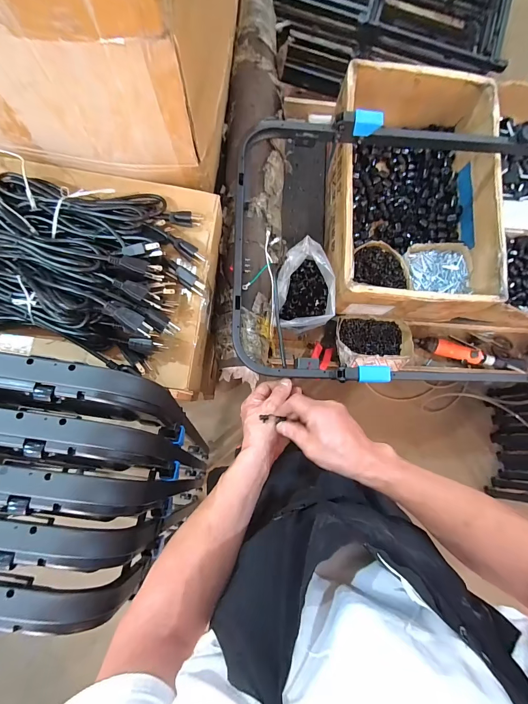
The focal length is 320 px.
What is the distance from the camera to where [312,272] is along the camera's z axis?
734mm

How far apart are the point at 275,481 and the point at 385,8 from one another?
221.4cm

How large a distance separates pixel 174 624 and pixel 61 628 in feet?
0.516

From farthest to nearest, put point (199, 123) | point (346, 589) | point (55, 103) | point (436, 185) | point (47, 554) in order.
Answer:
point (436, 185) > point (199, 123) > point (55, 103) > point (47, 554) > point (346, 589)

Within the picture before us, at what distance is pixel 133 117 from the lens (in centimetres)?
43.1

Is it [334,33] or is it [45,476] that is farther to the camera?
[334,33]

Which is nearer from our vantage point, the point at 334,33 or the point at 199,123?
the point at 199,123

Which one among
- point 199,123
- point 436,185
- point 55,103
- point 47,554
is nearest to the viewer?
point 47,554

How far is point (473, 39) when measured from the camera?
59.29 inches

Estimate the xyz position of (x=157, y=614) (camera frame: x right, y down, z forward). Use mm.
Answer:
(-115, 284, 344)

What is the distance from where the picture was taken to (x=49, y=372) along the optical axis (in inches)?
15.35

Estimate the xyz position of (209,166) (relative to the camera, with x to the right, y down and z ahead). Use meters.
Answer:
(-0.099, -0.339, 0.583)

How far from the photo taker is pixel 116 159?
502 millimetres

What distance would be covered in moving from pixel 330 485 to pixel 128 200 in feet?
1.963

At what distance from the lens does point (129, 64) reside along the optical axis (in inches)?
14.46

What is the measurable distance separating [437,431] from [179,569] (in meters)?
1.437

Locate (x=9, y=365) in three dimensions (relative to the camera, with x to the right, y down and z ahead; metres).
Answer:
(-0.311, 0.017, 0.388)

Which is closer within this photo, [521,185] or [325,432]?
[325,432]

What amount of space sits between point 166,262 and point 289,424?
0.314m

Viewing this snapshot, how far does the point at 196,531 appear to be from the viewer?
0.409 meters

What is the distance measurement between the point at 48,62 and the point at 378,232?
0.712m

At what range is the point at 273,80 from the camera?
677 millimetres

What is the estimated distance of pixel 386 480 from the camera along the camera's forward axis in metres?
0.394
